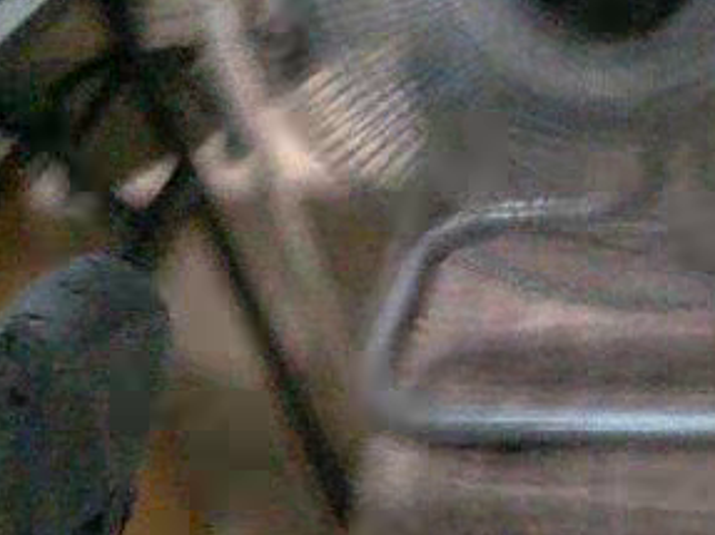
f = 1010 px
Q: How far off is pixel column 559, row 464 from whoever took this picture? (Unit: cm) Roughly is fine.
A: Approx. 54 centimeters
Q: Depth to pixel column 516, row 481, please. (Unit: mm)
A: Approx. 549 millimeters
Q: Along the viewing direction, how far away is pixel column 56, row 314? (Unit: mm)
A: Approx. 84 millimeters
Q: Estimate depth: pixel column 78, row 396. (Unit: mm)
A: Approx. 82 millimeters
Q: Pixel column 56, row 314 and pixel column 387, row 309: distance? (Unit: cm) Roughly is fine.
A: Approx. 54 centimeters
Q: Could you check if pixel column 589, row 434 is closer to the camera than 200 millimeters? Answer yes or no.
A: No
